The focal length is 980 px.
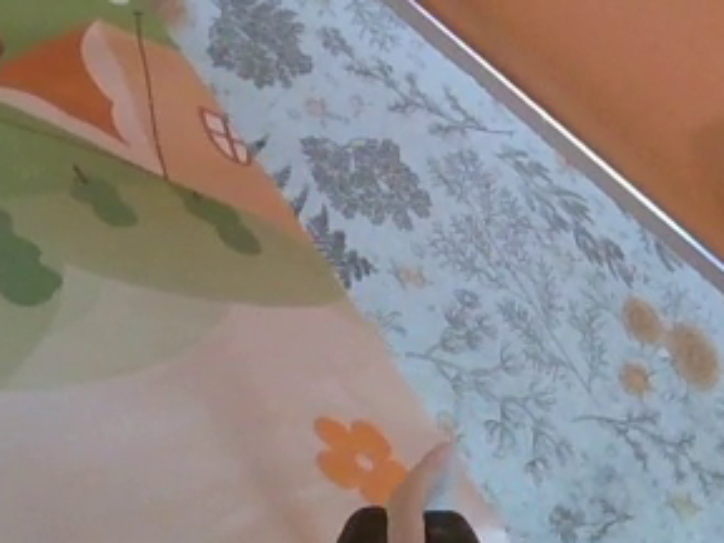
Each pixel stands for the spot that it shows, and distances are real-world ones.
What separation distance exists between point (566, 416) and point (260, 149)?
0.201 meters

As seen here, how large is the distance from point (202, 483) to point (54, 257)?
3.17 inches

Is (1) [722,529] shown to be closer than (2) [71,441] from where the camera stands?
No

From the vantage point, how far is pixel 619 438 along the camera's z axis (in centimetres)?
50.5

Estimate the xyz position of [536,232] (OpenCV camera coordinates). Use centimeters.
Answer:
(9.6, -2.2, 53.7)

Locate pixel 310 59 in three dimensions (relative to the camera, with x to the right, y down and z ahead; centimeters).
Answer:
(-2.6, -11.0, 50.4)

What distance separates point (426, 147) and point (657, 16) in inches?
6.08

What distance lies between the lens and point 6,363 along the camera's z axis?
270 millimetres

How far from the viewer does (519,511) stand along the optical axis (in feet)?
1.491

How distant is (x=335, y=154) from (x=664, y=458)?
0.234 m

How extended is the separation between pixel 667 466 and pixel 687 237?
0.541 feet

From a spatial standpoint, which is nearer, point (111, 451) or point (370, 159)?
point (111, 451)

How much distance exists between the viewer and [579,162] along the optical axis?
23.24 inches

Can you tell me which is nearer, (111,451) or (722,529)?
(111,451)

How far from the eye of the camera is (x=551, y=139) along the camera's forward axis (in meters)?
0.582

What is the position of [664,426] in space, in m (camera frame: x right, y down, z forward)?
(0.162, 0.082, 0.526)

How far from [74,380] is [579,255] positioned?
0.340 metres

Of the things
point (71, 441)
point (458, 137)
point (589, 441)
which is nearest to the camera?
point (71, 441)

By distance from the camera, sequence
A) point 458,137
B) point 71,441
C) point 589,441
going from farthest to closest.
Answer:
point 458,137
point 589,441
point 71,441

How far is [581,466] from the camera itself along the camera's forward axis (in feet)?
1.589

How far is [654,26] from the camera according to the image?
1.790ft

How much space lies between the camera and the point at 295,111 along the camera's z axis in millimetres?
483

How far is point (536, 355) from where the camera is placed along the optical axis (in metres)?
0.500
